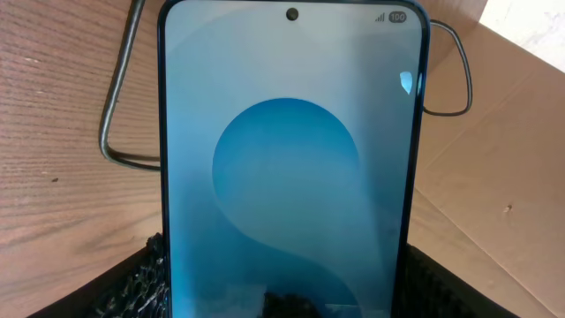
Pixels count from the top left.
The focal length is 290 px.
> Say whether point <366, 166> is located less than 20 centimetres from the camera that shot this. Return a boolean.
True
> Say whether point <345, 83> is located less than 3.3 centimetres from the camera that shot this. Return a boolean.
False
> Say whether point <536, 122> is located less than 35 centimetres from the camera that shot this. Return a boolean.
False
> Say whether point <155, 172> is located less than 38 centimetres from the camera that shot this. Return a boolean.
True
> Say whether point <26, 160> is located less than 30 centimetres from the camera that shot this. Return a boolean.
True
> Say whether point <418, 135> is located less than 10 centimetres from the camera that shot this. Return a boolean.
True
